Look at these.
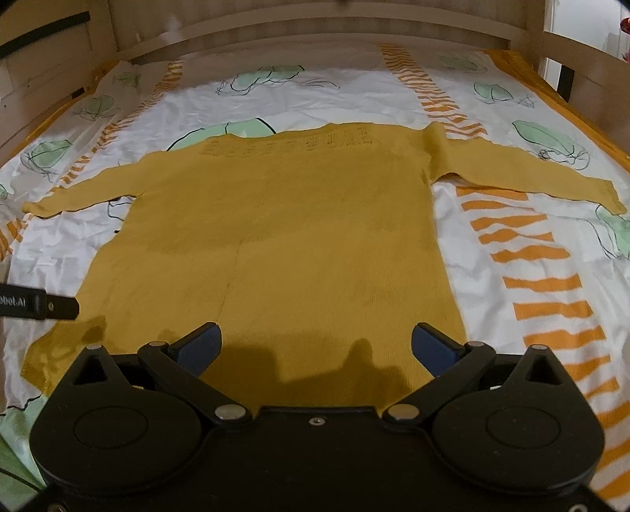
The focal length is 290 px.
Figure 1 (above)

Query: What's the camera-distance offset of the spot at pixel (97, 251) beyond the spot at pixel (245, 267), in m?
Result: 0.047
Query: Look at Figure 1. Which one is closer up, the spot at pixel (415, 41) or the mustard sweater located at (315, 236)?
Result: mustard sweater located at (315, 236)
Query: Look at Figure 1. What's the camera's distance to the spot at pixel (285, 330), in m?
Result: 0.193
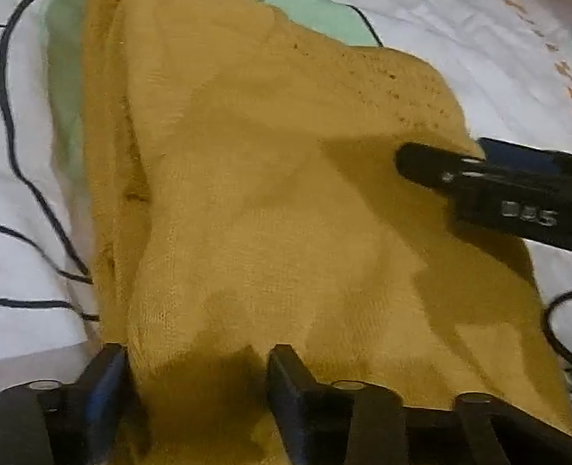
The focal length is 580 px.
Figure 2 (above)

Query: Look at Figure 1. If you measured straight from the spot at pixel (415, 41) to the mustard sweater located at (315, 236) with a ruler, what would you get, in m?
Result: 0.974
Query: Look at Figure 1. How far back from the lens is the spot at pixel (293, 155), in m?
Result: 0.359
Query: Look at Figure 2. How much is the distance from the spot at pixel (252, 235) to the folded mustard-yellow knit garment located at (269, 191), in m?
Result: 0.018
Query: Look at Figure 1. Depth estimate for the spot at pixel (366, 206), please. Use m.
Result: 0.277
